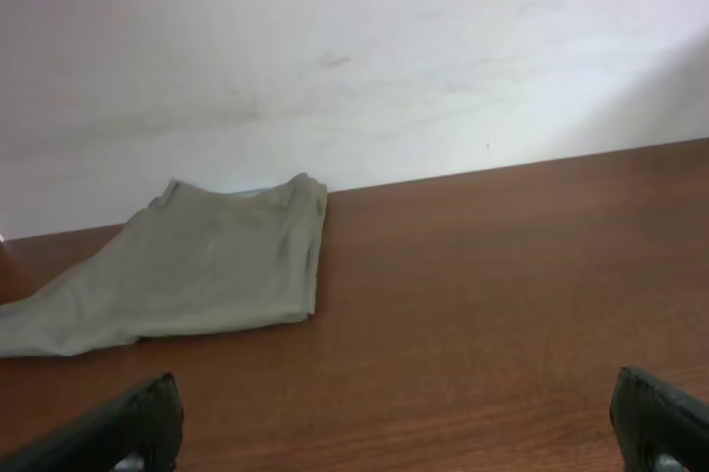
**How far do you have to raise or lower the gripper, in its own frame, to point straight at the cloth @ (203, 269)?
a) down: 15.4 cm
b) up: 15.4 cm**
a)

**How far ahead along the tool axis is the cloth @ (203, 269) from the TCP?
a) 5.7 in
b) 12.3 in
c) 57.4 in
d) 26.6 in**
b)

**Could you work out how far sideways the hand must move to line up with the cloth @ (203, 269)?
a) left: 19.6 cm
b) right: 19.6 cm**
a)

